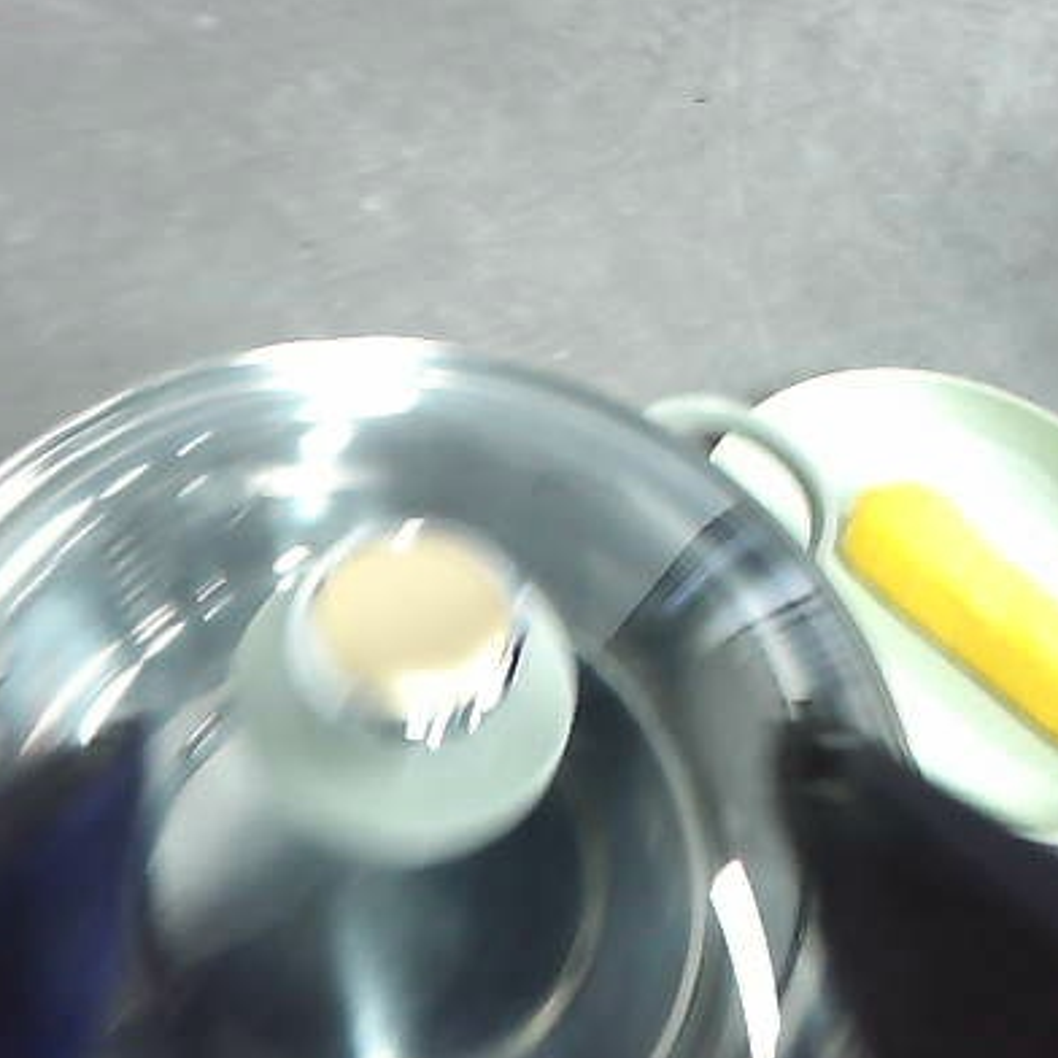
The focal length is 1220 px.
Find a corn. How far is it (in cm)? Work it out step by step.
Location: (910, 543)
Edge pixels: (978, 672), (1046, 592)
Span in pixels = sqrt((1046 - 978)^2 + (672 - 592)^2) = 105 px
Physical span ≈ 3.7 cm
Depth = focal length * physical span / span in pixels = 1220 * 3.7 / 105 = 43.0 cm
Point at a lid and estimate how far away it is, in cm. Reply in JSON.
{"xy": [460, 651], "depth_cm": 22.9}
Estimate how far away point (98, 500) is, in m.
0.314
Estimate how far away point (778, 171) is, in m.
0.607
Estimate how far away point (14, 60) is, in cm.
59.3
